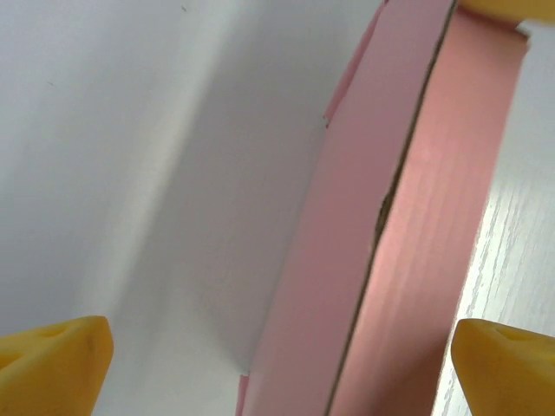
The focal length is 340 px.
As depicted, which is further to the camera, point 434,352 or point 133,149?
point 133,149

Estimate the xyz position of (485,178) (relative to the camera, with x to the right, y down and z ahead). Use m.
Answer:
(0.050, -0.007, 0.080)

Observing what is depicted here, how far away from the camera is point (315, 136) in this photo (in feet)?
0.64

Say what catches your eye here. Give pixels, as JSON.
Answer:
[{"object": "box", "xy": [391, 225]}]

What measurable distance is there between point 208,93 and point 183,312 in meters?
0.13

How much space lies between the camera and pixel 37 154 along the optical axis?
0.673ft

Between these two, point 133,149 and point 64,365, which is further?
point 133,149

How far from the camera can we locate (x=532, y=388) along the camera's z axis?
64 mm

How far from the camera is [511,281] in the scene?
0.591 feet

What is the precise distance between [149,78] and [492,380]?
21.5 cm

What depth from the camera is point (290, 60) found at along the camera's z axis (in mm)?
201

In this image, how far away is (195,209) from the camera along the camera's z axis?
0.641 ft

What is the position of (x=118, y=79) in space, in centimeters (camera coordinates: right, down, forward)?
(-9.6, -7.9, 20.7)

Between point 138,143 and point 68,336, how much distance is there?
0.476 ft

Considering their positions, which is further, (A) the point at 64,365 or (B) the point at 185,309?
(B) the point at 185,309

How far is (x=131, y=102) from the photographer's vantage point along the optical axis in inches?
8.05

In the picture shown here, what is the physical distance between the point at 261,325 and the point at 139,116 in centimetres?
14.1

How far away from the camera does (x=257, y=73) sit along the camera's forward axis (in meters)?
0.20
